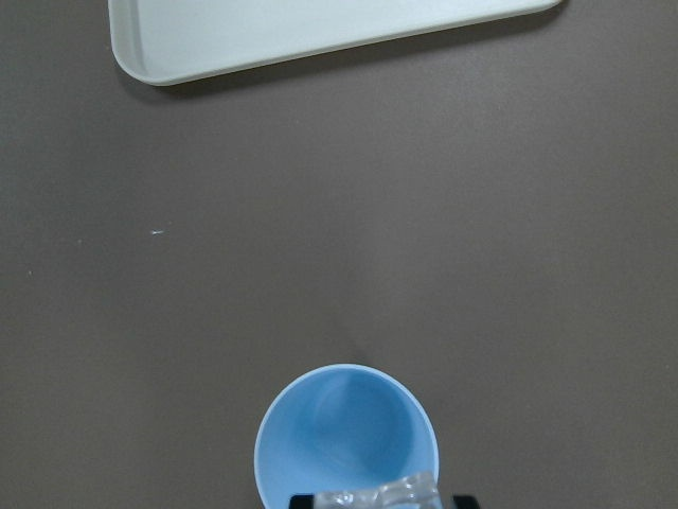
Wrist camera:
[INFO] the surface at column 481, row 225 depth (from camera): 29cm
[INFO] the surface at column 329, row 132 distance from lens: 31cm
[INFO] the cup at column 344, row 424–the surface at column 274, row 257 distance: 11cm
[INFO] the cup at column 344, row 424 depth (from camera): 27cm
